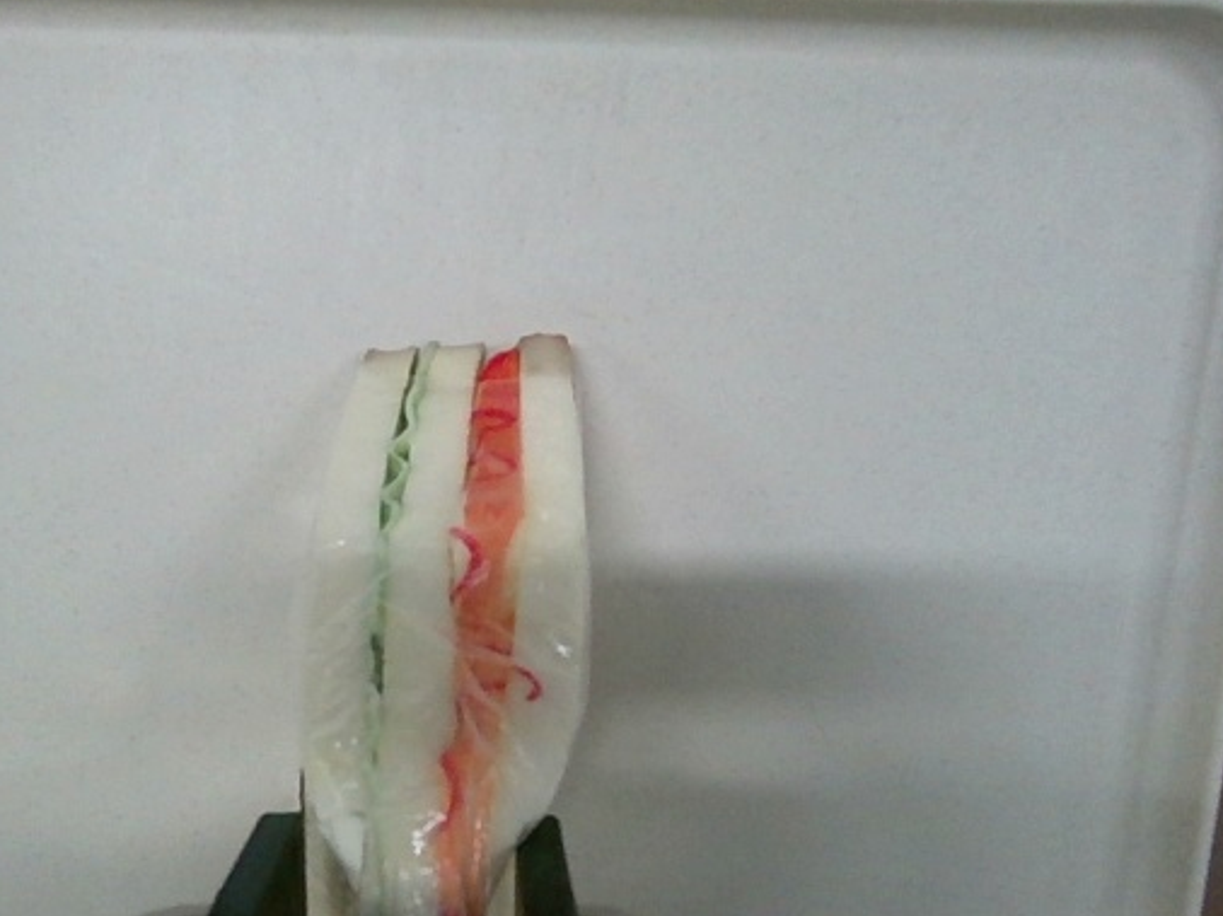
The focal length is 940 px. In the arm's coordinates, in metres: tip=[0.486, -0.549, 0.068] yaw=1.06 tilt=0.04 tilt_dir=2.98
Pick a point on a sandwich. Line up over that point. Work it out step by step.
Sandwich: at (438, 692)
Spot straight below the gripper: (413, 861)
Gap right in the picture: about 0.006 m
Gap up in the picture: about 0.033 m
Picture right, in the arm's axes = (cos(yaw), sin(yaw)) = (cos(1.06), sin(1.06)) = (0.489, 0.872)
Picture up, in the arm's axes = (-sin(yaw), cos(yaw)) = (-0.872, 0.489)
Move = gap right * picture right + gap up * picture up = 0.006 * (0.489, 0.872) + 0.033 * (-0.872, 0.489) = (-0.026, 0.021) m
Target = tip + move = (0.486, -0.549) + (-0.026, 0.021) = (0.460, -0.528) m
Length of the move = sqrt((-0.026)^2 + 0.021^2) = 0.033 m
Lined up before the move (within 0.02 m)? 0.033 >= 0.02, so no
